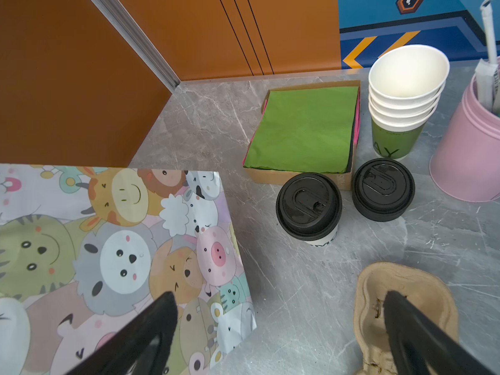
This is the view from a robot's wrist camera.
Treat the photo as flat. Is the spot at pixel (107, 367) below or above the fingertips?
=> below
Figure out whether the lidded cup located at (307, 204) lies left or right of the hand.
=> right
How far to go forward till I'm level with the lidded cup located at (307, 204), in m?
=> 0.165
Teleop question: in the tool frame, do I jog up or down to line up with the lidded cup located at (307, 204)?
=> down
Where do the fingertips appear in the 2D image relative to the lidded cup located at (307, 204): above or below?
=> below
